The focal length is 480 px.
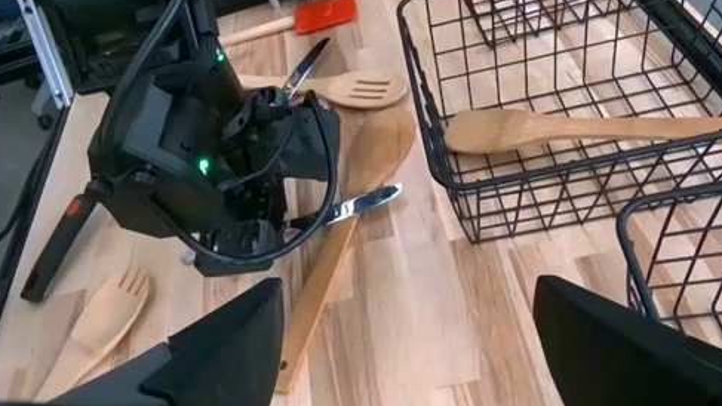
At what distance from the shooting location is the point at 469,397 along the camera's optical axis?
335 mm

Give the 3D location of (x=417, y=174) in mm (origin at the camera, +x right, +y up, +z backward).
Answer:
(54, 28, -460)

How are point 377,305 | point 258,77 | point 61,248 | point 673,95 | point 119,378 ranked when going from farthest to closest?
point 258,77, point 61,248, point 673,95, point 377,305, point 119,378

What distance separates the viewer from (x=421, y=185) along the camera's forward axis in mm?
450

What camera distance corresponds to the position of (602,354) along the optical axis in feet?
0.26

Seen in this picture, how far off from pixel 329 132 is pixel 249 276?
0.16 metres

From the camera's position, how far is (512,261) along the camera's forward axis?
1.264ft

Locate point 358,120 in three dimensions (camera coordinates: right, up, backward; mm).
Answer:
(-3, 89, -523)

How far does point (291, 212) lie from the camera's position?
0.47m

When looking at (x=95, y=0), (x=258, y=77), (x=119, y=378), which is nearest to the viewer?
(x=119, y=378)

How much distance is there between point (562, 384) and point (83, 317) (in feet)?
1.55

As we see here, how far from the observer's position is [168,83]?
0.865ft

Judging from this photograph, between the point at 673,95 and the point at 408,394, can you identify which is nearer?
the point at 408,394

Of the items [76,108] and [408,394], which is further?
[76,108]

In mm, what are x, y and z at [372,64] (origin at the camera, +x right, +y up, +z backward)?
(15, 165, -573)

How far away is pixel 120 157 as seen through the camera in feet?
0.79

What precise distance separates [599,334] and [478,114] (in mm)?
409

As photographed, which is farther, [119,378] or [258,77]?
[258,77]

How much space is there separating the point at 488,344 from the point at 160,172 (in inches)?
10.03

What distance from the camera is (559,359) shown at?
0.09 m

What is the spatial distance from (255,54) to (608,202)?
47.0 cm

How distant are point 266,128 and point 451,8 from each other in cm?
37.1

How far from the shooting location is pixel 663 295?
341 mm
